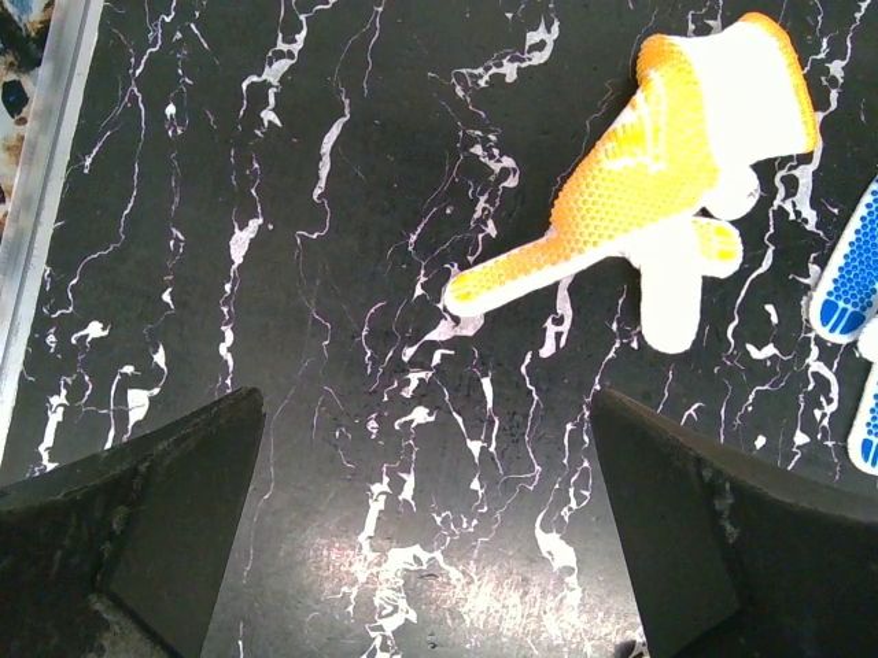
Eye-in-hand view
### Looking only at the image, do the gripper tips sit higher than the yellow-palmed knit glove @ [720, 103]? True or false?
False

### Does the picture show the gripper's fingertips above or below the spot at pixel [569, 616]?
Above

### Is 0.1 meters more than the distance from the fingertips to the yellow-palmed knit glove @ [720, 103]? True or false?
False

